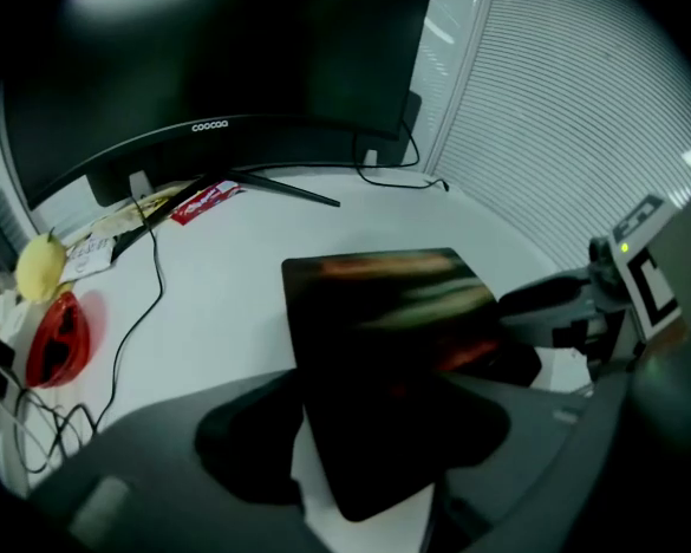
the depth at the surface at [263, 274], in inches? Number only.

6.3

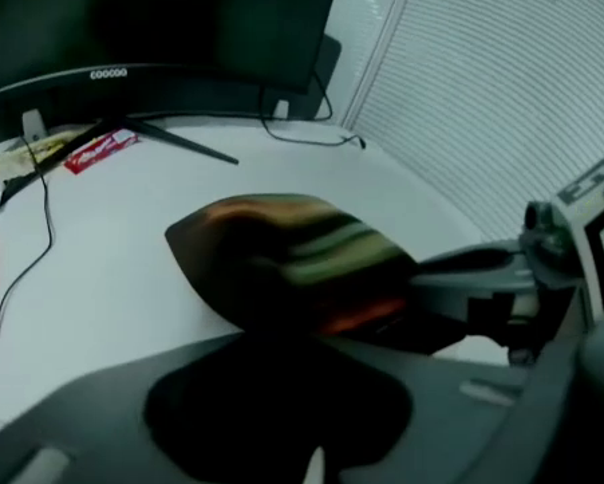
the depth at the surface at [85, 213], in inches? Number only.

5.1

